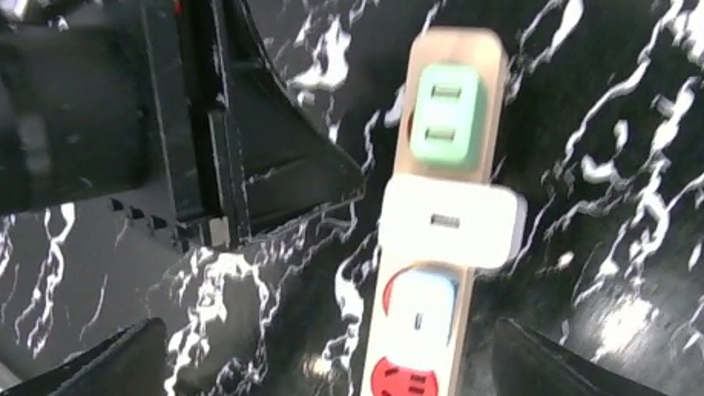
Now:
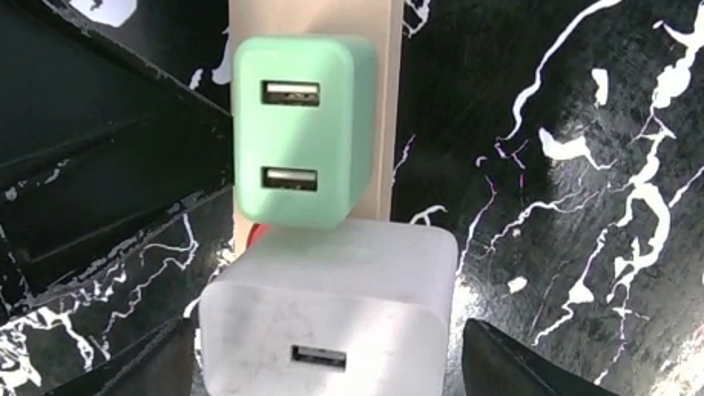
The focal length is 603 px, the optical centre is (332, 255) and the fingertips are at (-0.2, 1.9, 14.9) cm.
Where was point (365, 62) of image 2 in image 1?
[483, 90]
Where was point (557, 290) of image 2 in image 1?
[592, 265]
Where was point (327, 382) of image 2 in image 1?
[447, 237]
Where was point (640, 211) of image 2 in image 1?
[647, 212]
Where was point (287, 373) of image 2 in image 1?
[427, 229]
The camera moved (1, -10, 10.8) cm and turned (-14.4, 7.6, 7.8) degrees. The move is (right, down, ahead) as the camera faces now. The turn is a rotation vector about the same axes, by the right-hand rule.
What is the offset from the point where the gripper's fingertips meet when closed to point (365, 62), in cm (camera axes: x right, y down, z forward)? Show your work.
Match in image 1: (483, 90)
Lens distortion: small
Without the rotation = (483, 90) rotated by (14.4, -7.6, -7.8) degrees = (376, -99)
Parallax in y = -99 − 62 = -161 px
Pixels from centre = -99 − 255 = -354 px
Depth = (focal length × move down − pixels from centre × move ahead) ÷ parallax = (603 × (-10) − (-354) × 10.8) ÷ (-161) = (-6030 − (-3823.2)) ÷ (-161) = -2206.8 ÷ (-161) = 13.7 cm
Right of the camera = (x − centre x) × depth ÷ focal length = (365 − 332) × 13.7 ÷ 603 = 0.7 cm
Down from the camera = (y − centre y) × depth ÷ focal length = (62 − 255) × 13.7 ÷ 603 = -4.4 cm
Offset = (right, down, depth) − fingertips = (0.7, -4.4, 13.7) − (-0.2, 1.9, 14.9) = (0.9, -6.3, -1.2) cm
Between the fingers? no
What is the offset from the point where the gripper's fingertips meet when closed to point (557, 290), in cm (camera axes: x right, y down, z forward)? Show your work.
Match in image 1: (592, 265)
Lens distortion: small
Without the rotation = (592, 265) rotated by (14.4, -7.6, -7.8) degrees = (497, 84)
Parallax in y = 84 − 290 = -206 px
Pixels from centre = 84 − 255 = -171 px
Depth = (focal length × move down − pixels from centre × move ahead) ÷ parallax = (603 × (-10) − (-171) × 10.8) ÷ (-206) = (-6030 − (-1846.8)) ÷ (-206) = -4183.2 ÷ (-206) = 20.3 cm
Right of the camera = (x − centre x) × depth ÷ focal length = (557 − 332) × 20.3 ÷ 603 = 7.6 cm
Down from the camera = (y − centre y) × depth ÷ focal length = (290 − 255) × 20.3 ÷ 603 = 1.2 cm
Offset = (right, down, depth) − fingertips = (7.6, 1.2, 20.3) − (-0.2, 1.9, 14.9) = (7.8, -0.7, 5.4) cm
Between the fingers? no
